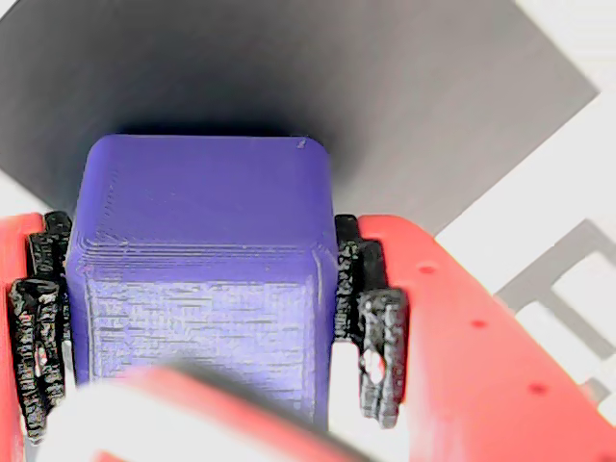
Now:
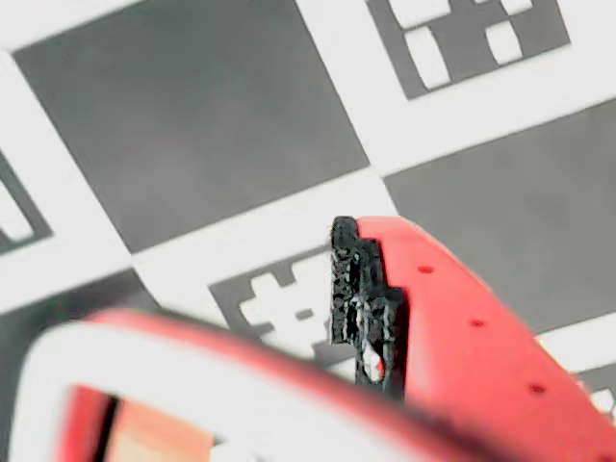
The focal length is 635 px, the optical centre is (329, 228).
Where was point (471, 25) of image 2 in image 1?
out of view
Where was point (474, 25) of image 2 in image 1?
out of view
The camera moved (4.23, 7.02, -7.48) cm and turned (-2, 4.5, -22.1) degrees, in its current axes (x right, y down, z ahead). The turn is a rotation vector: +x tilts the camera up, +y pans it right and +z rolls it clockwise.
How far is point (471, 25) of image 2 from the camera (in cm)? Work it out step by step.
Match in image 1: out of view, so can't triangulate
Estimated depth ≈ 21.0 cm
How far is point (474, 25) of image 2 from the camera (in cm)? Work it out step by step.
Match in image 1: out of view, so can't triangulate
Estimated depth ≈ 21.0 cm
